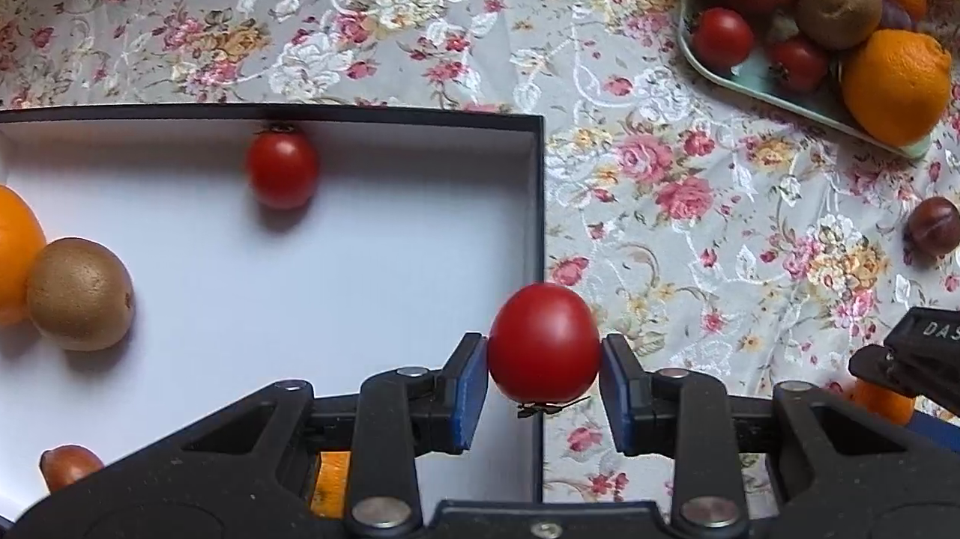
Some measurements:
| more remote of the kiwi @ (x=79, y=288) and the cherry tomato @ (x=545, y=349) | the kiwi |
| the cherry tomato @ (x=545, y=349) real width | 3 centimetres |
